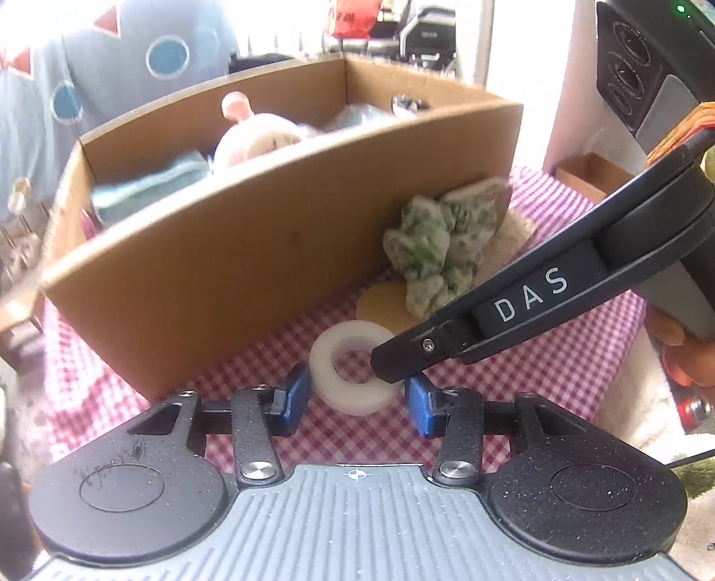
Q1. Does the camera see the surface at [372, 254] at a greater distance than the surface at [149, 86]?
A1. no

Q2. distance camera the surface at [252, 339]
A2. roughly 0.204 meters

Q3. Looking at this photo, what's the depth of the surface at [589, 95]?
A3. roughly 0.776 meters

